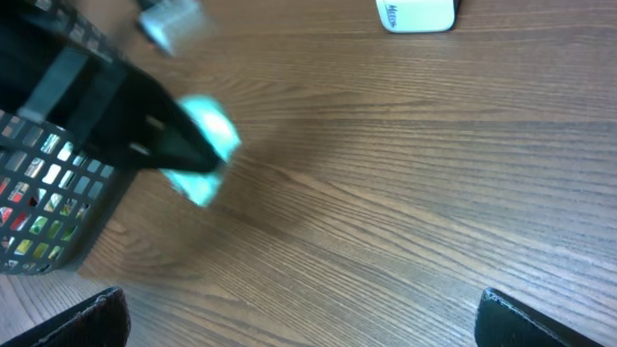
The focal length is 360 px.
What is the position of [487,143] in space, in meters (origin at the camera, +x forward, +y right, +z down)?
(0.351, 0.174, -0.029)

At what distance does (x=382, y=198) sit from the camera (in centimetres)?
37.7

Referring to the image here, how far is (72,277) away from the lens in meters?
0.563

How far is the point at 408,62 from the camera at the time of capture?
43.4 centimetres

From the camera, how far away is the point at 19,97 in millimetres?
212

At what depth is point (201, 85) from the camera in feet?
2.009

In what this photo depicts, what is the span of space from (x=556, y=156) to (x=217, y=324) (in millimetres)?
383

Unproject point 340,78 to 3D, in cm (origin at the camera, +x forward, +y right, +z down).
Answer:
(47.2, 4.2, -12.5)

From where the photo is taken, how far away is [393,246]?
1.154ft

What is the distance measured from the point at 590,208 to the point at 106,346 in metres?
0.346

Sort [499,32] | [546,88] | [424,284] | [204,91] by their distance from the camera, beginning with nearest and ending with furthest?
[424,284] → [546,88] → [499,32] → [204,91]

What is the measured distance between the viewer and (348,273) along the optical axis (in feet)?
1.186

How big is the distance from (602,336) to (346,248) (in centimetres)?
20.9

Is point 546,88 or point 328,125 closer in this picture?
point 546,88

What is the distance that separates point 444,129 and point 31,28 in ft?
1.162

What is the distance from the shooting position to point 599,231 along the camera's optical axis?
284 mm

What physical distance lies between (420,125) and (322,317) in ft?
0.737

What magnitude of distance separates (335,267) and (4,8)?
327 mm

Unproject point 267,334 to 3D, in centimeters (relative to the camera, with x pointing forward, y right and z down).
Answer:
(37.4, -4.3, 16.9)

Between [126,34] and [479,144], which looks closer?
[479,144]

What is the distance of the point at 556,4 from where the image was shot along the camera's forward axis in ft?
1.238

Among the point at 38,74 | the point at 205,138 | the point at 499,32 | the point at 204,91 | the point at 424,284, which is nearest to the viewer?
the point at 38,74

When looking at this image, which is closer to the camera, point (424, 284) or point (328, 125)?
point (424, 284)
